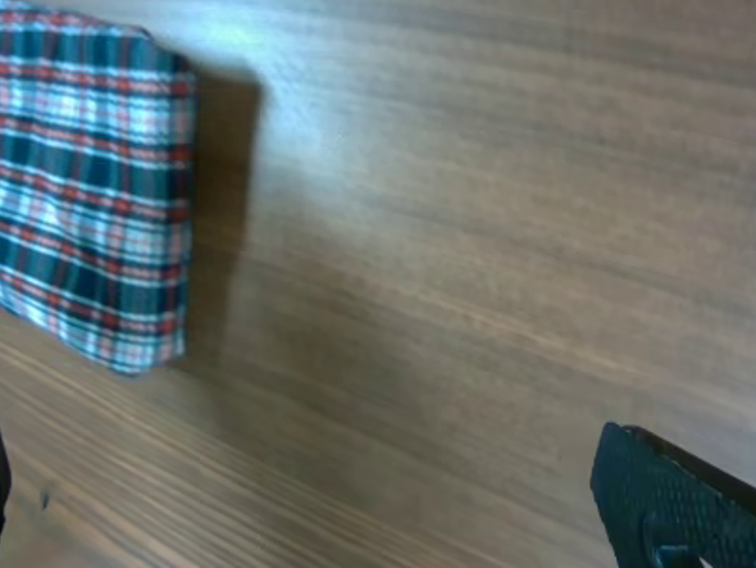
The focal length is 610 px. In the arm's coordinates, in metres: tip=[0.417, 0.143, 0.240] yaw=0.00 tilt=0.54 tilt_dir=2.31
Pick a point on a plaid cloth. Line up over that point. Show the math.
Plaid cloth: pixel (0, 155)
Going straight down, the gripper lands at: (490, 275)
Gap right in the picture ≈ -0.333 m
Gap up in the picture ≈ 0.069 m
Picture right, in the arm's axes = (cos(yaw), sin(yaw)) = (cos(0.00), sin(0.00)) = (1.000, 0.000)
Picture up, in the arm's axes = (-sin(yaw), cos(yaw)) = (0.000, 1.000)
Move = gap right × picture right + gap up × picture up = -0.333 × (1.000, 0.000) + 0.069 × (0.000, 1.000) = (-0.333, 0.069) m
New position = tip + move = (0.417, 0.143) + (-0.333, 0.069) = (0.084, 0.212) m
Length of the move = √((-0.333)² + 0.069²) = 0.340 m
Lined up before the move (within 0.02 m)? 0.340 ≥ 0.02, so no
